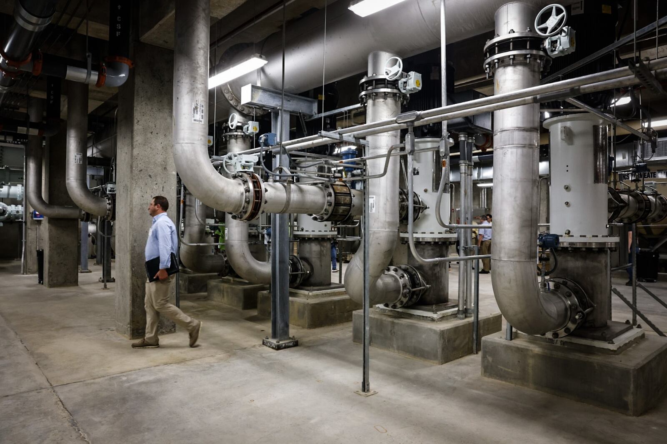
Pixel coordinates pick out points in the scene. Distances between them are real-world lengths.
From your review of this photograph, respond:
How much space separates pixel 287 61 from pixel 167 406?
3190 mm

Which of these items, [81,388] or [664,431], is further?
[81,388]

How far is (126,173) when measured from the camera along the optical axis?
15.2 feet

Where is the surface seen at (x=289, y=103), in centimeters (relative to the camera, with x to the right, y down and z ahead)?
(-45, -123, 445)

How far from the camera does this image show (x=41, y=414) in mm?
2699

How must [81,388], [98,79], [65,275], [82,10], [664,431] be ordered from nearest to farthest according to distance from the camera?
[664,431]
[81,388]
[98,79]
[82,10]
[65,275]

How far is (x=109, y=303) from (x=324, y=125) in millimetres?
4247

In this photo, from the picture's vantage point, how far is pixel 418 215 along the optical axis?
440 centimetres

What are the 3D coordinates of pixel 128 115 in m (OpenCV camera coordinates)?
(-2.21, -1.15, 4.65)

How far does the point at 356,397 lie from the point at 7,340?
12.4 feet

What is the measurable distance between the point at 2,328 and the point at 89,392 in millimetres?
2783

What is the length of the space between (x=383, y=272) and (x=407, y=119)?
66.4 inches

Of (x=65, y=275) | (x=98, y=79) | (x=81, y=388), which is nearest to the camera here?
(x=81, y=388)

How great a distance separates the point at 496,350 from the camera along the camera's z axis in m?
3.42

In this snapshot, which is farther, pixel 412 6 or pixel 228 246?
pixel 228 246

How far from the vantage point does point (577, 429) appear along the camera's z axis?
2570 mm

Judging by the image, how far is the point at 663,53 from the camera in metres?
4.97

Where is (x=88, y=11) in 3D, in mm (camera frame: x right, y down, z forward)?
(-2560, -2203, 4488)

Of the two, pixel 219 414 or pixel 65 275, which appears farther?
pixel 65 275

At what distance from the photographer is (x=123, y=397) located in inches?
118

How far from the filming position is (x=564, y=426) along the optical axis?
261cm

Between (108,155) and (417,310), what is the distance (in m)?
9.40

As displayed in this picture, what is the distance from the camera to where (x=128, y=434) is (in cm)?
246
